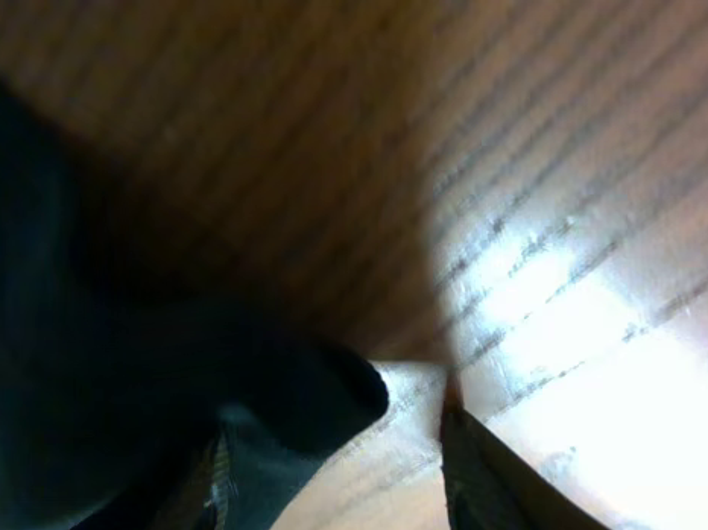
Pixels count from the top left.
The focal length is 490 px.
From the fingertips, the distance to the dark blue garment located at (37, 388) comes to 0.055 meters.
